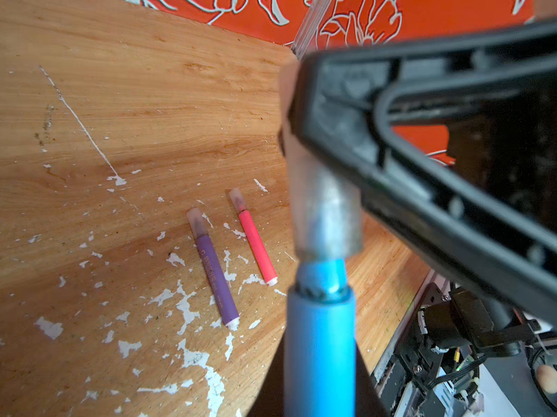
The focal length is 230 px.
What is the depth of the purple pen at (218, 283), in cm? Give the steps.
Actual span ≈ 13.7 cm
Endpoints: (192, 208), (234, 329)
Span in pixels = √((234 − 192)² + (329 − 208)²) = 128 px
Distance = focal length × actual span / span in pixels = 230 × 13.7 / 128 = 24.6 cm
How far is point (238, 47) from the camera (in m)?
0.56
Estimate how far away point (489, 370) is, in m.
0.45
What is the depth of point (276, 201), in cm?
37.6
